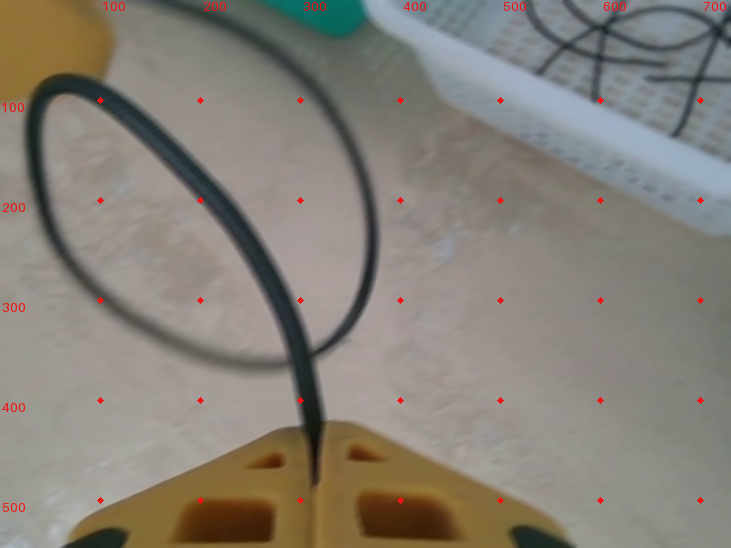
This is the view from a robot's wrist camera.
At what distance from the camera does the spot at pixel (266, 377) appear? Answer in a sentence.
As far as I can tell, the spot at pixel (266, 377) is 14.0 in from the camera.
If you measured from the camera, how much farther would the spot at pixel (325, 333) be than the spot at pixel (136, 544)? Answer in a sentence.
Measured from the camera, the spot at pixel (325, 333) sits behind the spot at pixel (136, 544) by 11.8 in.
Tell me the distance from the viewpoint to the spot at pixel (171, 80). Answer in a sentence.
From the lens, the spot at pixel (171, 80) is about 17.2 in away.
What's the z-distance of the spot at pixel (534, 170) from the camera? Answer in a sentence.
The camera is separated from the spot at pixel (534, 170) by 15.1 in.
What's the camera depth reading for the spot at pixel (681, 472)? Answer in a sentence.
From the viewpoint of this photo, the spot at pixel (681, 472) is 12.7 in away.
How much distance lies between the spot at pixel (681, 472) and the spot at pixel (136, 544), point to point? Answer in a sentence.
Measured point to point, the spot at pixel (681, 472) and the spot at pixel (136, 544) are 12.7 in apart.
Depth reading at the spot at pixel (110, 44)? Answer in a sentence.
As far as I can tell, the spot at pixel (110, 44) is 4.9 in from the camera.
